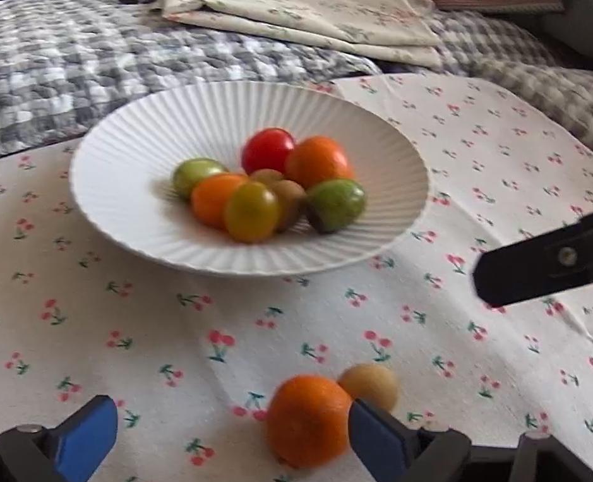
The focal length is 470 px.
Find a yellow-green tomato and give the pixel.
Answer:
[252, 210]

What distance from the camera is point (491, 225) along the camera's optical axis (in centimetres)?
31.3

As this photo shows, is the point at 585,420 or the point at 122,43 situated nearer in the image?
the point at 585,420

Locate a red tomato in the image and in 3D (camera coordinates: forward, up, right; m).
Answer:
(268, 150), at (0.290, 0.056, -0.016)

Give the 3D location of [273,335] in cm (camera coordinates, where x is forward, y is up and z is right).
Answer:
(22.4, -4.6, -1.1)

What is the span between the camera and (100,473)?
0.159 metres

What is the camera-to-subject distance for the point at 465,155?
381mm

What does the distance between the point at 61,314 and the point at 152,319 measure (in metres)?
0.049

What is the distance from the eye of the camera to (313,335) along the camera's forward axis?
0.744 ft

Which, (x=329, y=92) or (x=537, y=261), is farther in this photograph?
(x=329, y=92)

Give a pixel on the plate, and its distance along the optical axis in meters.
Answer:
(398, 153), 0.301 meters

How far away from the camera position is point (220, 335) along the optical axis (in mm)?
219

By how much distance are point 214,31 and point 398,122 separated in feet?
0.641

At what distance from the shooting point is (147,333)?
0.214m

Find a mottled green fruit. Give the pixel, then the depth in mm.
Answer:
[338,204], 242 mm

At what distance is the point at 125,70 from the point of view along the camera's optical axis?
366 mm

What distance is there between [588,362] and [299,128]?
249mm

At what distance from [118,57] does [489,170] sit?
330 millimetres

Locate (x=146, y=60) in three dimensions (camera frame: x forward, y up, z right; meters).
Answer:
(0.376, 0.160, -0.126)

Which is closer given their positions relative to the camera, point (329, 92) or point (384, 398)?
point (384, 398)

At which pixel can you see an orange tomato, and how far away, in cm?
(215, 196), 25.1 cm

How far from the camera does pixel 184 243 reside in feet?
0.740
